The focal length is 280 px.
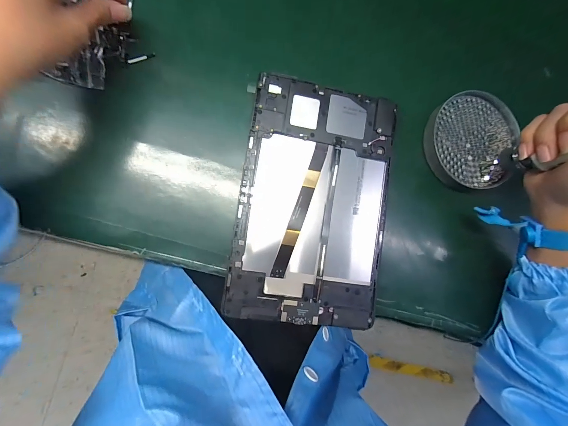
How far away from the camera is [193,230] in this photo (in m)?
0.290

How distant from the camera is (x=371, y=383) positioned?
0.994m

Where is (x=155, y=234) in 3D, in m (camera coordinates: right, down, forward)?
(-0.127, 0.022, 0.282)

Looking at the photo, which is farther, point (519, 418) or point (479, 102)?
point (479, 102)

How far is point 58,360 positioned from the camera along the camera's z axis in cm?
95.4

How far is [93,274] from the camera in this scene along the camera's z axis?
973 millimetres

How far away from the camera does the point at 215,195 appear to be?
0.298m

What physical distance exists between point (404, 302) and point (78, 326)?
3.609 feet

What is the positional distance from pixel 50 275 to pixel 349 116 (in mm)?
1116

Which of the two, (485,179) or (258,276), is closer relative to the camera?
(258,276)

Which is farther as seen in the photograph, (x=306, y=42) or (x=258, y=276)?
(x=306, y=42)

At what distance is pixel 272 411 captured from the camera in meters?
0.242

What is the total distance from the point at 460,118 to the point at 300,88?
0.195 meters

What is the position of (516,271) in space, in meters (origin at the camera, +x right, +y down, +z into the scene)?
(0.249, 0.063, 0.282)

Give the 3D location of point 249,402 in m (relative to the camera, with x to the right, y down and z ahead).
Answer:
(-0.031, 0.174, 0.252)

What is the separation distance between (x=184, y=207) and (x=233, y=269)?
0.085 metres

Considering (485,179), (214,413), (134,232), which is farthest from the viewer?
(485,179)

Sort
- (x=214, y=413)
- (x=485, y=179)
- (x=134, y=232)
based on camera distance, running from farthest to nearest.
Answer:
(x=485, y=179)
(x=134, y=232)
(x=214, y=413)

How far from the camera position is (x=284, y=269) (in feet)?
0.886

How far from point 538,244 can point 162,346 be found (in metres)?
0.409

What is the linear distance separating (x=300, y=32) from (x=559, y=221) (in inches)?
12.94

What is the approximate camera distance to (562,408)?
0.801ft

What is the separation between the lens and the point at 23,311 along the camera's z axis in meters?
0.922
